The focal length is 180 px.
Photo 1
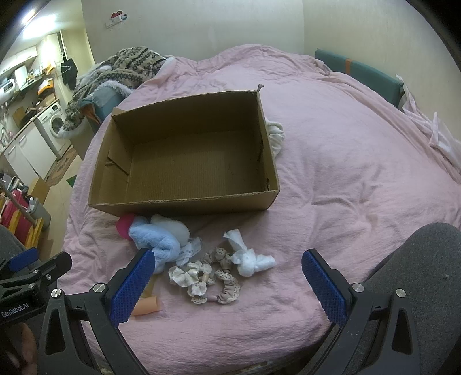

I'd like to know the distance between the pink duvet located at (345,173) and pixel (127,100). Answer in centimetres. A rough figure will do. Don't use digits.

eighty centimetres

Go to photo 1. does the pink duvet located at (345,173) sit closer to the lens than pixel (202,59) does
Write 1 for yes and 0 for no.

1

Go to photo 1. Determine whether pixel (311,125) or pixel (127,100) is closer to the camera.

pixel (311,125)

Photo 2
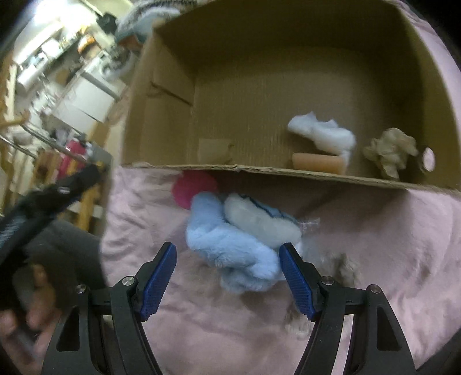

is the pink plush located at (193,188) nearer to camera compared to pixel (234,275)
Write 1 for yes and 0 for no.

0

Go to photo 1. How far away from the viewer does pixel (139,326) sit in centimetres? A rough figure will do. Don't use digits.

seventeen centimetres

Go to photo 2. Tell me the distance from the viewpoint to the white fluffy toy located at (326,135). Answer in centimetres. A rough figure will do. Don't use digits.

thirteen centimetres

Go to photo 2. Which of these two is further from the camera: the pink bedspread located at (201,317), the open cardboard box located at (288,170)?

the pink bedspread

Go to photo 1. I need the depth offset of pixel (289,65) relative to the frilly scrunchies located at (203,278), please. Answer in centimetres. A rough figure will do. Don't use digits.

seventy-four centimetres

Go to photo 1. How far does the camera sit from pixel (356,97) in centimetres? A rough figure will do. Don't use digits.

fifty-nine centimetres

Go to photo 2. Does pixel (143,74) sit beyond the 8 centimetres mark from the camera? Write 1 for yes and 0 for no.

1

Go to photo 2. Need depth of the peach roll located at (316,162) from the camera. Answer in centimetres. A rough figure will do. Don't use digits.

fourteen centimetres

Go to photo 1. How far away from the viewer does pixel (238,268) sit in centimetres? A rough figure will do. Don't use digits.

twenty-one centimetres

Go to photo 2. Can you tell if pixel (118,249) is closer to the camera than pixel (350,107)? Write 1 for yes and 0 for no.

0

